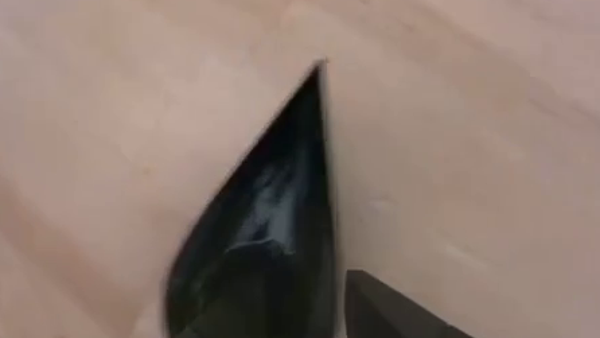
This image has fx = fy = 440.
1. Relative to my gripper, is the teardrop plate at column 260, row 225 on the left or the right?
left
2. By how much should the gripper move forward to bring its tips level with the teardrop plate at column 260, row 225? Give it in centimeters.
1.5
